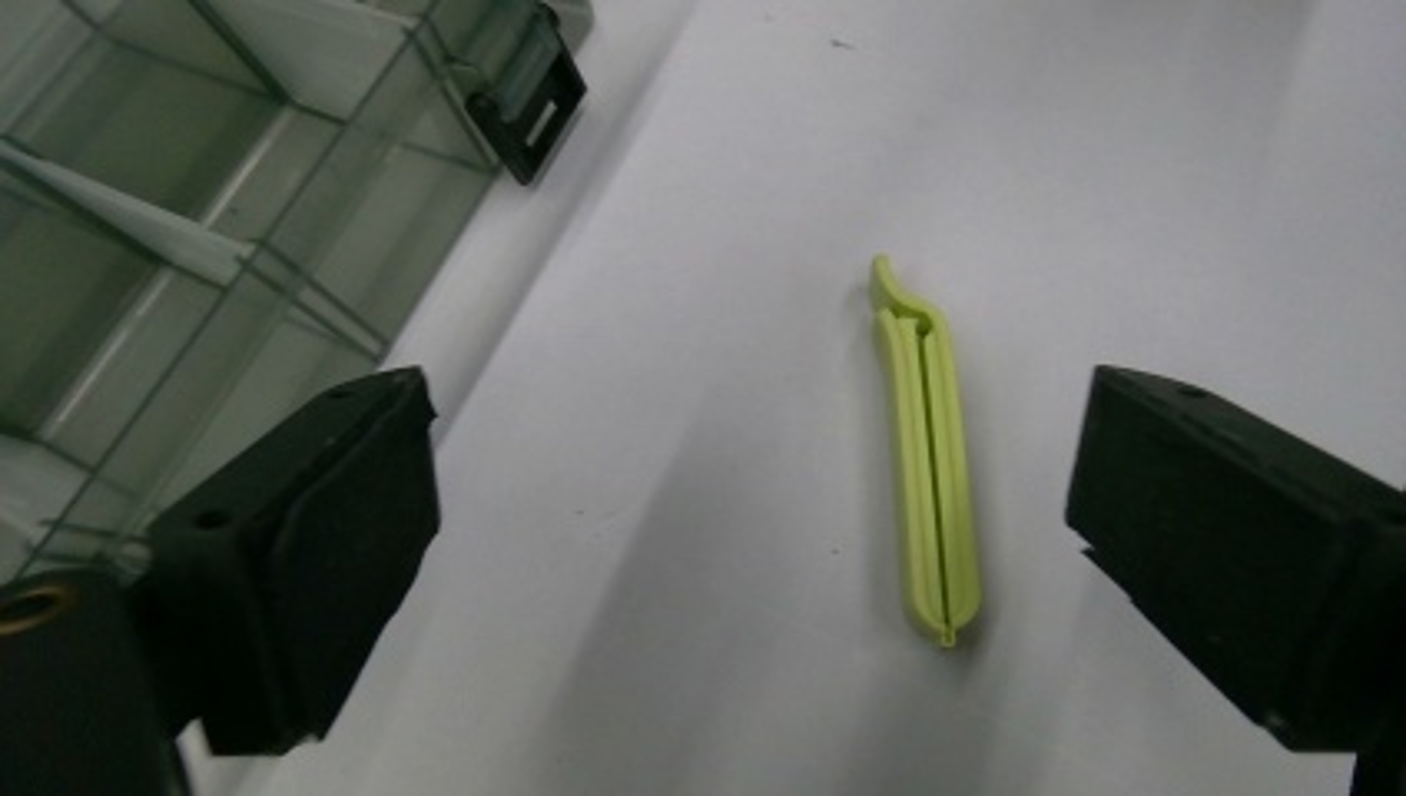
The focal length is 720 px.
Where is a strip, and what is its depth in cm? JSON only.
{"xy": [926, 465], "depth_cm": 11.7}
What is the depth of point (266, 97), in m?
0.173
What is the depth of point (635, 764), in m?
0.118
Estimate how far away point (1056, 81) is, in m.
0.153
